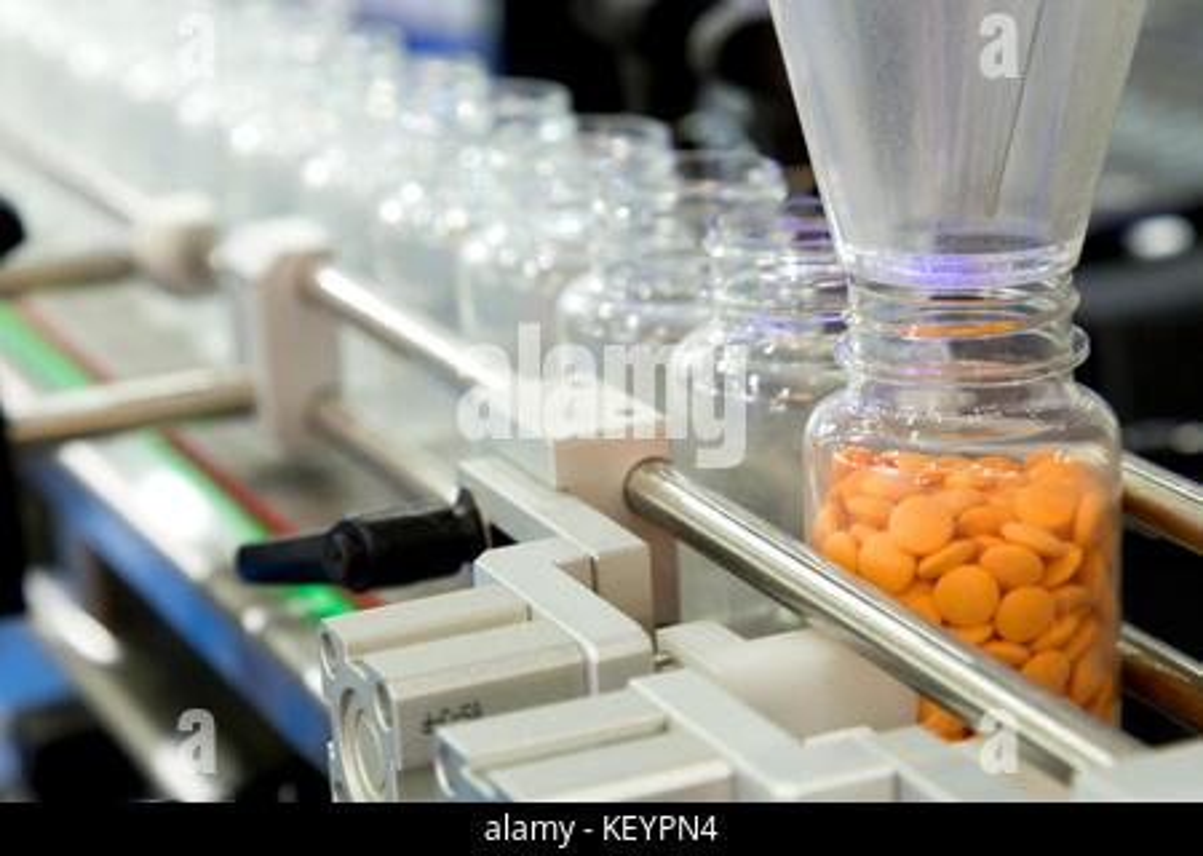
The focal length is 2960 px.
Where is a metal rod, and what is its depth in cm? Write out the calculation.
Location: (872, 621)
Edges: (632, 477), (1118, 761)
Apparent size = √((1118 − 632)² + (761 − 477)²) = 563 px
True size ≈ 10.0 cm
Depth = focal length × true size / apparent size = 2960 × 10.0 / 563 = 52.6 cm
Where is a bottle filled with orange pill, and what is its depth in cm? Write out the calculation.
Location: (977, 477)
Edges: (902, 290), (1105, 718)
Apparent size = √((1105 − 902)² + (718 − 290)²) = 474 px
True size ≈ 9.0 cm
Depth = focal length × true size / apparent size = 2960 × 9.0 / 474 = 56.2 cm
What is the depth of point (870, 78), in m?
0.557
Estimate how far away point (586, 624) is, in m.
0.539
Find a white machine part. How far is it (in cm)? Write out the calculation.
Location: (693, 755)
Edges: (437, 744), (1025, 798)
Apparent size = √((1025 − 437)² + (798 − 744)²) = 590 px
True size ≈ 9.8 cm
Depth = focal length × true size / apparent size = 2960 × 9.8 / 590 = 49.2 cm
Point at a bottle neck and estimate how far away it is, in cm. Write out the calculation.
Location: (963, 335)
Edges: (843, 338), (1084, 335)
Apparent size = √((1084 − 843)² + (338 − 335)²) = 241 px
True size ≈ 4.6 cm
Depth = focal length × true size / apparent size = 2960 × 4.6 / 241 = 56.5 cm
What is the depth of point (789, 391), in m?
0.624
